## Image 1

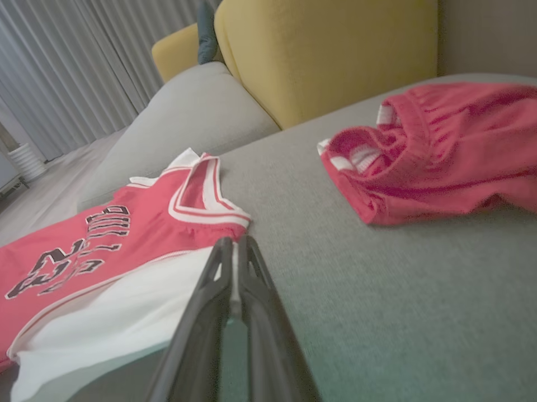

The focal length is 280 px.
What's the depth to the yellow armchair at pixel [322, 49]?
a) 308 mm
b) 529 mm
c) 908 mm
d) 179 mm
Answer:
b
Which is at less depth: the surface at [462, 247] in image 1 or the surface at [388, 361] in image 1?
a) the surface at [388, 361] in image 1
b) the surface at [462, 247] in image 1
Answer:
a
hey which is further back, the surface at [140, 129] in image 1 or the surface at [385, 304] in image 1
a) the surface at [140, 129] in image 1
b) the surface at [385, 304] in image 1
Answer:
a
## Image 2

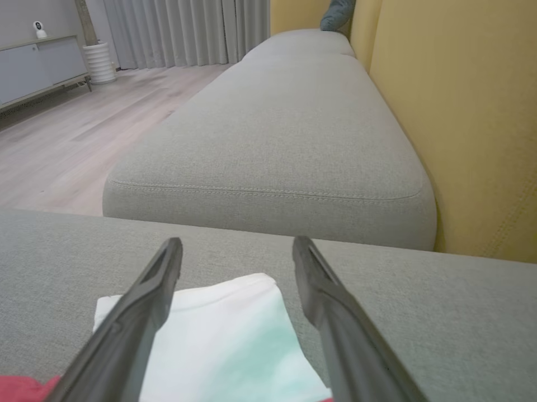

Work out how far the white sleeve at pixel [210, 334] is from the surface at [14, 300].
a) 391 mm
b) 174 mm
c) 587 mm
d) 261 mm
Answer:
b
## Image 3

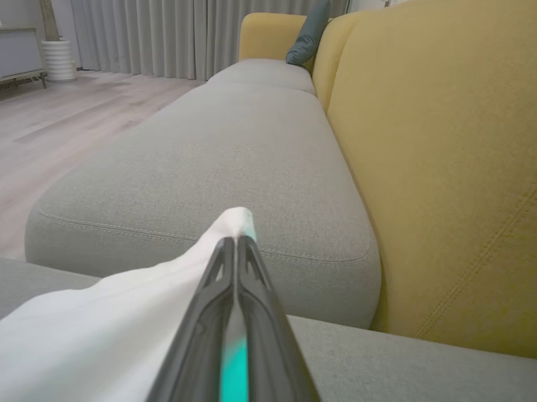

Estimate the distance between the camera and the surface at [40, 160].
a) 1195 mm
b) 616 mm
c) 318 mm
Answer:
a
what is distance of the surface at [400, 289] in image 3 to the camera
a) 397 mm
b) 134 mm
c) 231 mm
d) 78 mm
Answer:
a
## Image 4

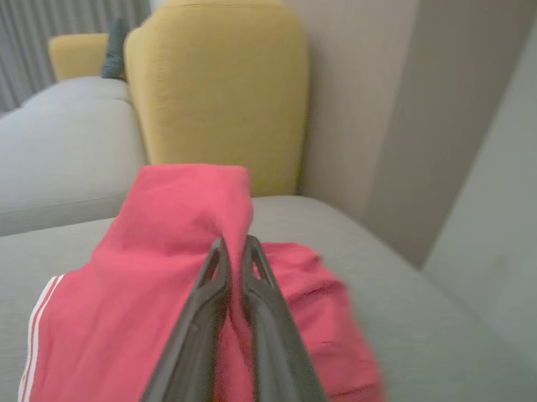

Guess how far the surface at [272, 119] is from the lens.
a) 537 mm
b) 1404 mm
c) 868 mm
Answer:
a
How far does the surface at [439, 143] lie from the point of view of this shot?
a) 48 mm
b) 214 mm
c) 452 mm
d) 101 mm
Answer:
c
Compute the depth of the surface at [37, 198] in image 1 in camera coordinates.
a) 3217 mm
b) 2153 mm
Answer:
b
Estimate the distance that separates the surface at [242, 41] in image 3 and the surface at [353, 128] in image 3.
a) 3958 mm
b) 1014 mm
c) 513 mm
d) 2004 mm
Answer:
d
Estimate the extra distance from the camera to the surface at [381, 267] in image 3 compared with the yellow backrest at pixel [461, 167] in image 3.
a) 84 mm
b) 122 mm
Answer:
b
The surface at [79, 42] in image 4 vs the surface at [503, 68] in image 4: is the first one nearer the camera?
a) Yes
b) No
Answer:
b
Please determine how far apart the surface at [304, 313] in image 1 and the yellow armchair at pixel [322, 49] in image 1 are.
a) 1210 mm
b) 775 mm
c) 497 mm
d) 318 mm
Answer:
c
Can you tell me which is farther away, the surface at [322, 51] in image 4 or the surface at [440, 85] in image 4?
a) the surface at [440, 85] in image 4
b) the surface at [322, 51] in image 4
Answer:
b
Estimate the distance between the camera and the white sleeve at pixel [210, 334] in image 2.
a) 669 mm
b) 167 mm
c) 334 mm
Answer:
b
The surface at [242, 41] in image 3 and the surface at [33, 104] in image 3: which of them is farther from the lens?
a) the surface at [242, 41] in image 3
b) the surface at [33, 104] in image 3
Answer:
a
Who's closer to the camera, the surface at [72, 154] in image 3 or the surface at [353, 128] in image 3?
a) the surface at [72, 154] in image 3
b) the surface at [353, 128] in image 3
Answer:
b
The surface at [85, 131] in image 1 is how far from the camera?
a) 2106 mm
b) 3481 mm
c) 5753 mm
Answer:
b
